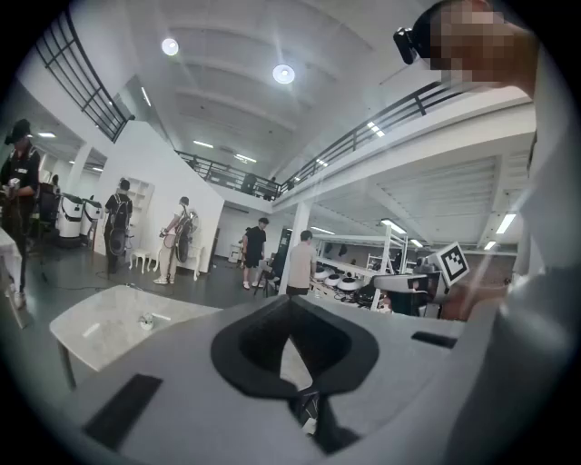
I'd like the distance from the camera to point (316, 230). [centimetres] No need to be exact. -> 508 cm, roughly.
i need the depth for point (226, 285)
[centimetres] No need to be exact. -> 301 cm from the camera.
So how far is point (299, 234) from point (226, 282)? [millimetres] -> Around 2198 mm, point to point.
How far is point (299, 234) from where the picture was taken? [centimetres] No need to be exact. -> Roughly 318 cm from the viewpoint.
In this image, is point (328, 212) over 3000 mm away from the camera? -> yes
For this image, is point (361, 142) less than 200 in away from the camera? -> yes
